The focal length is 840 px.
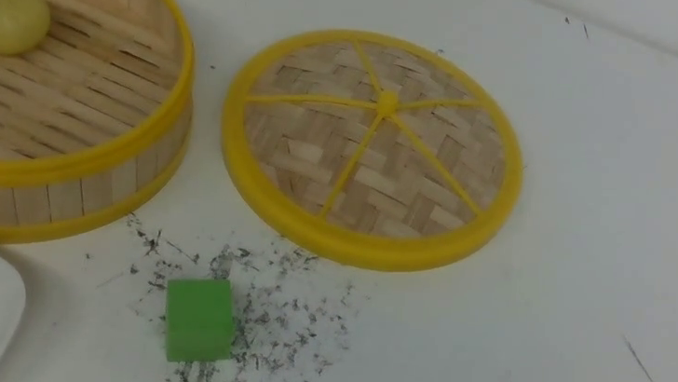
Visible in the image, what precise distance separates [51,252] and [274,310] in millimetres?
137

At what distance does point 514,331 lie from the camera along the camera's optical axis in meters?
0.540

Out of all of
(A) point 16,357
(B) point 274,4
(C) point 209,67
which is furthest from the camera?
(B) point 274,4

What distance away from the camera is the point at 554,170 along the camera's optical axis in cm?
64.6

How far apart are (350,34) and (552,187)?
0.197 meters

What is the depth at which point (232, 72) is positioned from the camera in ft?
2.127

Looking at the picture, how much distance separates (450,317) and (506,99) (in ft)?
0.750

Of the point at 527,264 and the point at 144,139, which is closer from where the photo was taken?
the point at 144,139

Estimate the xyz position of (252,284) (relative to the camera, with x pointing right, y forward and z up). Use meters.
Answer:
(-0.054, 0.526, -0.058)

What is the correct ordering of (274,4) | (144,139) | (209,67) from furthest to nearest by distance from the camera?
(274,4)
(209,67)
(144,139)

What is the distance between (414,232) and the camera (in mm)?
554

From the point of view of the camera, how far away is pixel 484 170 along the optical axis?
1.964ft

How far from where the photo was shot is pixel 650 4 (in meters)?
0.760

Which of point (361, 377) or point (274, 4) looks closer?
point (361, 377)

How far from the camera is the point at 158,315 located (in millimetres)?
499

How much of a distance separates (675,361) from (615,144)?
20.1 cm

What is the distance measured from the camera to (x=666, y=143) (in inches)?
27.31

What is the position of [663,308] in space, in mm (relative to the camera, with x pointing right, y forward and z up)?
(226, 576, -82)

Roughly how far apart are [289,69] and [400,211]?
14.2cm

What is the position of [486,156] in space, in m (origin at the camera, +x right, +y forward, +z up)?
(0.106, 0.607, 0.025)

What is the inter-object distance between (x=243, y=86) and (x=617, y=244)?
0.963ft

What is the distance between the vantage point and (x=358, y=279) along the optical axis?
1.782 ft
